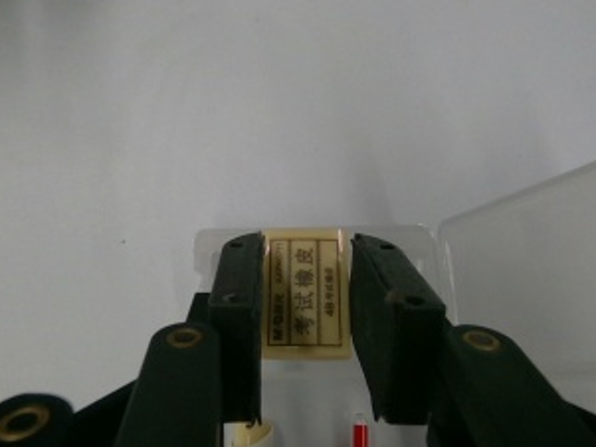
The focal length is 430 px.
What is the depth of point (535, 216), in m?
0.151
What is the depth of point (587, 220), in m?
0.150
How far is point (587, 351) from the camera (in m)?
0.138
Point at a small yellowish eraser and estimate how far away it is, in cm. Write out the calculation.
Position in the image: (303, 262)
Endpoints: (306, 230), (306, 358)
Size in the image = 358 - 230 = 128 px
True size: about 2.6 cm
Depth = focal length * true size / size in the image = 430 * 2.6 / 128 = 8.7 cm
